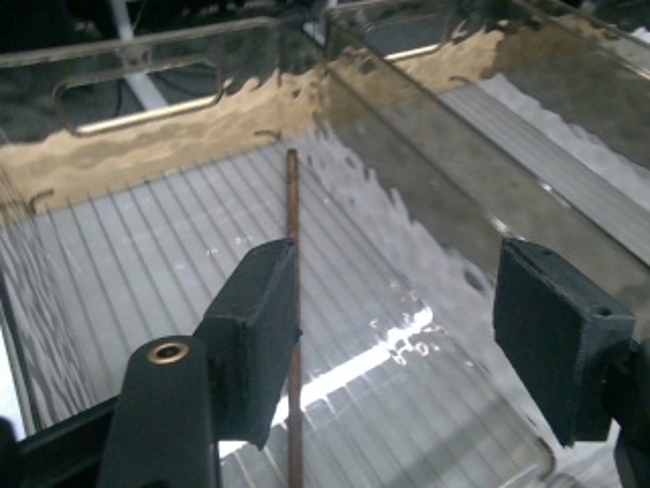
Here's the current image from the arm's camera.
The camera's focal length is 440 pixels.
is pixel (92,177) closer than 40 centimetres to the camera yep
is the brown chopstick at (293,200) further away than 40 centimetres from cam nope
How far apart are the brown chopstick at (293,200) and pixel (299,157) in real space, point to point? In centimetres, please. 3.9 centimetres
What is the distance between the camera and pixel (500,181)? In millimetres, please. 196 millimetres
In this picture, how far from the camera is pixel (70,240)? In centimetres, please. 23.5 centimetres
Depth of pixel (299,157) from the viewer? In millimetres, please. 286 millimetres
